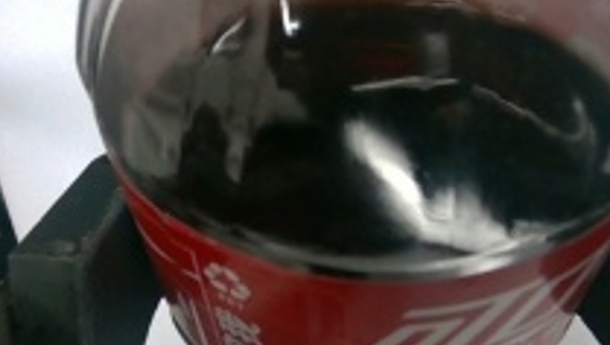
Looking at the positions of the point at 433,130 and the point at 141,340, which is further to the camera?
the point at 141,340

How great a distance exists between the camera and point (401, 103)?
0.221 ft

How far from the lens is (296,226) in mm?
63

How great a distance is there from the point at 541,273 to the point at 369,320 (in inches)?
0.73

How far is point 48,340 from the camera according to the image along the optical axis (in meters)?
0.071

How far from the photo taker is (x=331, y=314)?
2.56 inches

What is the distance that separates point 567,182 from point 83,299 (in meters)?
0.054

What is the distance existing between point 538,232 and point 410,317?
0.015m

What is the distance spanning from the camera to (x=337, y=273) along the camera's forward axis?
0.201 feet

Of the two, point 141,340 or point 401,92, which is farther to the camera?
point 141,340

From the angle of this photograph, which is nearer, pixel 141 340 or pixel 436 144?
pixel 436 144

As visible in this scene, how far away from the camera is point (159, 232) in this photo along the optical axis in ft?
0.232

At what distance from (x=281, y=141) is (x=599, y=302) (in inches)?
2.22

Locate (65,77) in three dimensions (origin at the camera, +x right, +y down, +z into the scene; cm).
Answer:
(-10.5, -4.2, 27.6)

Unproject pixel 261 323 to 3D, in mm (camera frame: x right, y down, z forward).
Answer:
(-5, 16, 69)

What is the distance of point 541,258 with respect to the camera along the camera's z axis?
65 millimetres

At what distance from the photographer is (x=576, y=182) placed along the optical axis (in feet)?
0.220

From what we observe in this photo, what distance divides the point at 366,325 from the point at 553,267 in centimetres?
2.1

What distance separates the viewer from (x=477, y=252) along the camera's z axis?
6.2 centimetres

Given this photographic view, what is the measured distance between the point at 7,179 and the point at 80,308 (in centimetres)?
19.2

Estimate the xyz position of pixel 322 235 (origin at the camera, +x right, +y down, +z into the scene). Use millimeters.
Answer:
(2, 6, 62)
